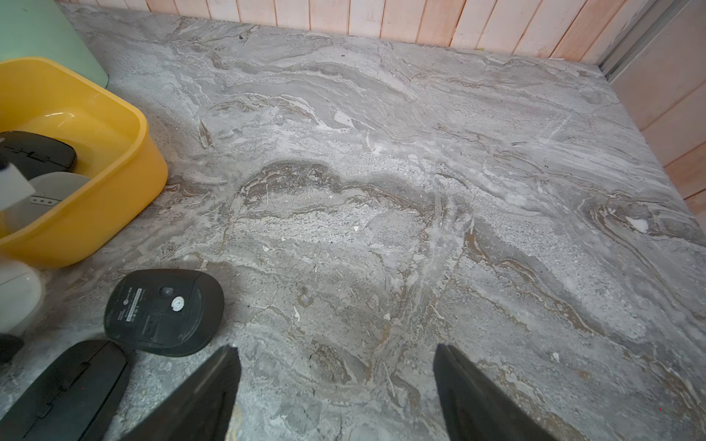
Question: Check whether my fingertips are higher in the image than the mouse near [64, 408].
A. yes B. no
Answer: A

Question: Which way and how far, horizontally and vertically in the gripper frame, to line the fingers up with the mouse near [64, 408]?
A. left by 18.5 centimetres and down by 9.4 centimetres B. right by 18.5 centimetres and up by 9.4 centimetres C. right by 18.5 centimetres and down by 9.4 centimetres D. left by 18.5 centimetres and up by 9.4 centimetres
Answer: A

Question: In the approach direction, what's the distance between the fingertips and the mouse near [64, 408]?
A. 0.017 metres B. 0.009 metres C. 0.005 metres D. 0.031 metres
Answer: D

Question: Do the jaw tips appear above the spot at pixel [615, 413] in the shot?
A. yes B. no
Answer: A

